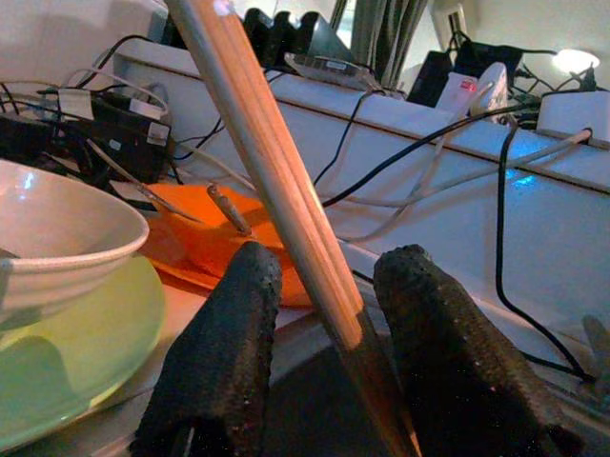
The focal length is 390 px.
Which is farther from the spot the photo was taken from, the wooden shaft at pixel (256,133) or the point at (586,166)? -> point at (586,166)
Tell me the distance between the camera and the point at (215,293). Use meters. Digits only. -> 0.082
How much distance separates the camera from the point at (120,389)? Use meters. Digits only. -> 0.184
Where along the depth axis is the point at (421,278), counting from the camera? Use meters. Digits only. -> 0.084
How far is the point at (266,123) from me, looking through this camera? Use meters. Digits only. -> 0.087
